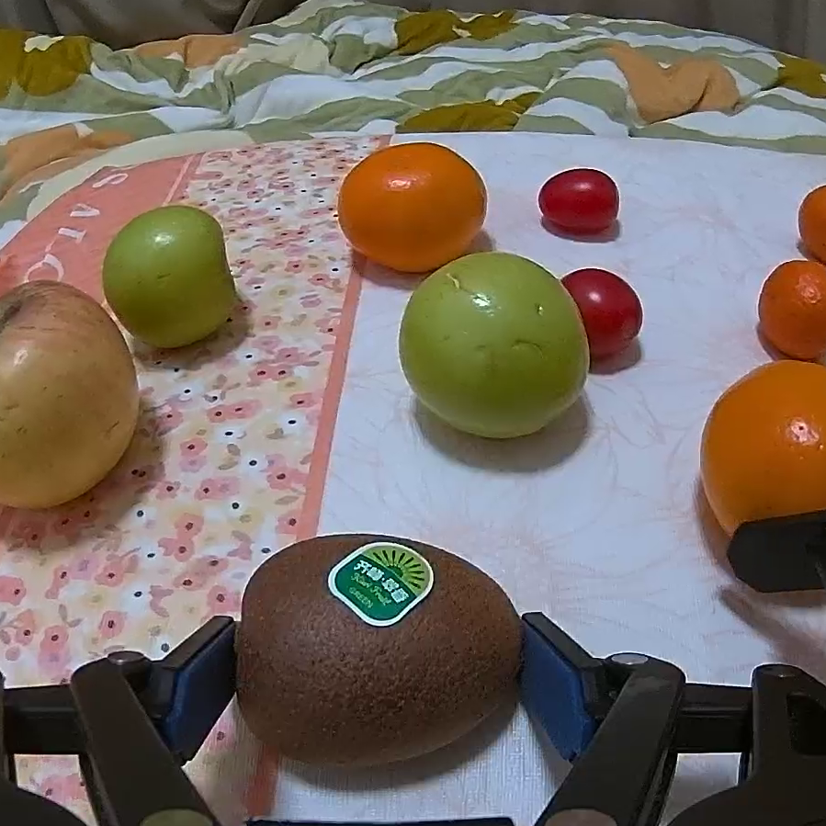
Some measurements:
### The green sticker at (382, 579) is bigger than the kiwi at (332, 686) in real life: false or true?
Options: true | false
false

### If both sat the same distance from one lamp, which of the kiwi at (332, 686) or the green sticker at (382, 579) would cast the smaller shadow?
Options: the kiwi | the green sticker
the green sticker

